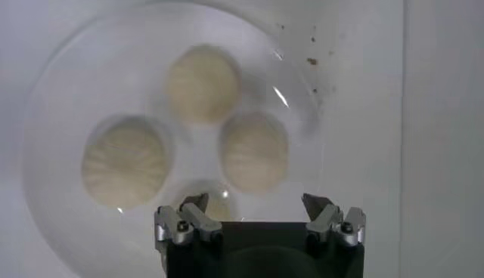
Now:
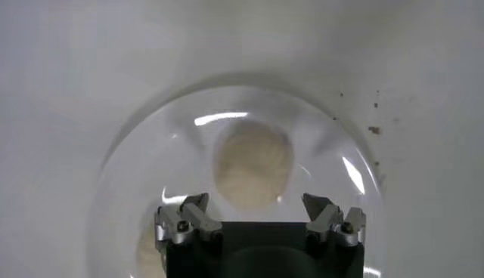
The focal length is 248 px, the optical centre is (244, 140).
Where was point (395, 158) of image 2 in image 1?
[330, 87]
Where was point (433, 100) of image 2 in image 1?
[361, 36]
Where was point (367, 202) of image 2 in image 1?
[307, 125]
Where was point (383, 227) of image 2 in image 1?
[321, 147]
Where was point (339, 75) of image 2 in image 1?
[281, 9]
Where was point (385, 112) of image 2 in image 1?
[321, 46]
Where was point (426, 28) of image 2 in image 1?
out of view
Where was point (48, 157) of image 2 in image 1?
out of view
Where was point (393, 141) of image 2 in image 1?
[329, 72]
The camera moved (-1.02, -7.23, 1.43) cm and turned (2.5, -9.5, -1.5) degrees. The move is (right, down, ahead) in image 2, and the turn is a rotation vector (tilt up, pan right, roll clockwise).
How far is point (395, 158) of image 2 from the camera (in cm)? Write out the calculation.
Same point in image 1: (330, 87)
Lens distortion: small
With the camera's turn undone = (330, 87) rotated by (-2.5, 9.5, 1.5) degrees = (380, 98)
Parallax in y = 98 - 158 = -60 px
Pixels from centre = 98 - 140 = -42 px
Depth = (focal length * move down - pixels from centre * move ahead) / parallax = (248 * (-7.23) - (-42) * 1.43) / (-60) = (-1793.04 - (-60.06)) / (-60) = -1732.98 / (-60) = 28.9 cm
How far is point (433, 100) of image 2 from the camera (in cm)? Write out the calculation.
Same point in image 1: (361, 36)
Lens distortion: small
With the camera's turn undone = (361, 36) rotated by (-2.5, 9.5, 1.5) degrees = (416, 43)
Parallax in y = 43 - 100 = -57 px
Pixels from centre = 43 - 140 = -97 px
Depth = (focal length * move down - pixels from centre * move ahead) / parallax = (248 * (-7.23) - (-97) * 1.43) / (-57) = (-1793.04 - (-138.71)) / (-57) = -1654.33 / (-57) = 29.0 cm
